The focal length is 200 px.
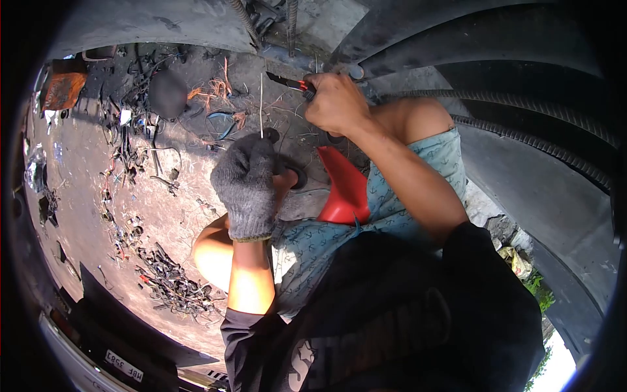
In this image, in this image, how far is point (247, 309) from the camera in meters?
0.27

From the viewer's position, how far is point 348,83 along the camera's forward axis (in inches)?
9.21

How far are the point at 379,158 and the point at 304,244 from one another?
212 millimetres

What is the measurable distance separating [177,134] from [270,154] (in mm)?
674

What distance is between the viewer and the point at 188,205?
0.75 meters

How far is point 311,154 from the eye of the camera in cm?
74.3

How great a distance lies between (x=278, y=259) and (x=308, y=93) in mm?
274

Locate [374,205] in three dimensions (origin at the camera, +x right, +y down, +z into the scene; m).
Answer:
(0.108, 0.014, 0.379)

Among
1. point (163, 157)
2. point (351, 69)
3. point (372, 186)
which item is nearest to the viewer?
point (351, 69)

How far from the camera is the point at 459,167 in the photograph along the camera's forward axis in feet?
0.91

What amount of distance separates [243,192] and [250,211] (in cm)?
2.4

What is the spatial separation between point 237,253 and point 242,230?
0.150 ft

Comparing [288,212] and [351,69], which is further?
[288,212]

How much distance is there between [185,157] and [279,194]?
44.1 cm

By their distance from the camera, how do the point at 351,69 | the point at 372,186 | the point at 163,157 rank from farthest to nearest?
1. the point at 163,157
2. the point at 372,186
3. the point at 351,69

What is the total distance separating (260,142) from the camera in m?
0.23

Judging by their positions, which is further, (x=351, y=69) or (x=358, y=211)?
(x=358, y=211)

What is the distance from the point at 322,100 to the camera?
0.760ft

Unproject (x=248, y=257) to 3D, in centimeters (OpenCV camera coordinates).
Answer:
(-9.8, 8.2, 25.8)

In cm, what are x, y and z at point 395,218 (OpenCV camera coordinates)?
(13.6, 3.7, 34.1)

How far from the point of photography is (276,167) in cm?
24.3

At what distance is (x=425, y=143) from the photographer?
274 mm
